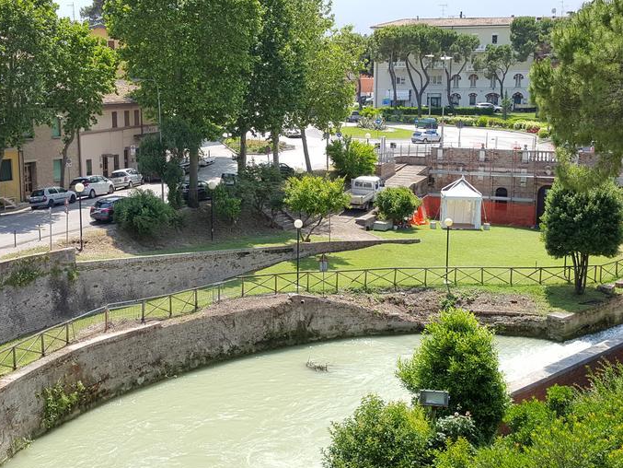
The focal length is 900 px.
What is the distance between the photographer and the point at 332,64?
46598mm

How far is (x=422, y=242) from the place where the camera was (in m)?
37.7

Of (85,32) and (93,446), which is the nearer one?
(93,446)

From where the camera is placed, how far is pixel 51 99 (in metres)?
39.9

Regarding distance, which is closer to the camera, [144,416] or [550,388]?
[550,388]

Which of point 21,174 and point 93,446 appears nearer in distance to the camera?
point 93,446

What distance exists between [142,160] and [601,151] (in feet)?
58.2

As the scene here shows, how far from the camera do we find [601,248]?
3034 cm

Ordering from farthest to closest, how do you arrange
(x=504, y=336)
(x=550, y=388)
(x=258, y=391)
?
(x=504, y=336), (x=258, y=391), (x=550, y=388)

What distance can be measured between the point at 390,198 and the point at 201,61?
33.7 ft

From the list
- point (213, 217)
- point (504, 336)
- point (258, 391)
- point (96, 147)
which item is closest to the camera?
point (258, 391)

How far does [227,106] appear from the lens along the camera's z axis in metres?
37.2

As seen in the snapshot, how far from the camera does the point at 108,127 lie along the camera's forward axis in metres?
48.8

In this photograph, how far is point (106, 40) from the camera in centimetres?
4776

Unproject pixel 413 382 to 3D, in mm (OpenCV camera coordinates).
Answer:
(2051, 2986, 18131)

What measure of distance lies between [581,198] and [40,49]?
21.8 metres

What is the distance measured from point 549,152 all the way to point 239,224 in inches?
709

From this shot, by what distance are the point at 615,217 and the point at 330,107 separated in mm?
20105

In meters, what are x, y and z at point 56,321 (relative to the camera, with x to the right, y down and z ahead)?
(-7.63, 2.63, 26.88)

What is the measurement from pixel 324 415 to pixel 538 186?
26.6 metres

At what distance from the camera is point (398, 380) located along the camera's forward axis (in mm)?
25666

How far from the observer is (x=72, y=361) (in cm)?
2268

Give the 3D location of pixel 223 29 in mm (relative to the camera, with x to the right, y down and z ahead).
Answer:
(-3570, -8269, 36380)
